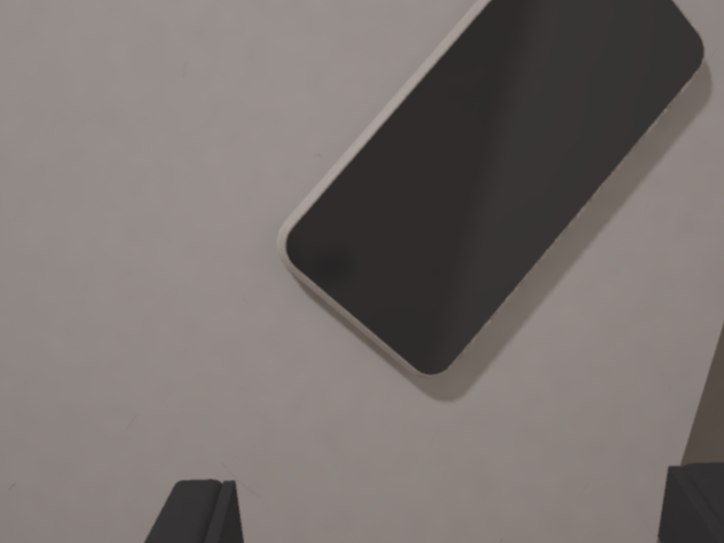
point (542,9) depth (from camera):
208mm
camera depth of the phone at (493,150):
211mm
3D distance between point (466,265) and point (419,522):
96mm
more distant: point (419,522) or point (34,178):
point (419,522)
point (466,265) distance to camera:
216mm
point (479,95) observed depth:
207mm
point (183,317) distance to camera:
203mm
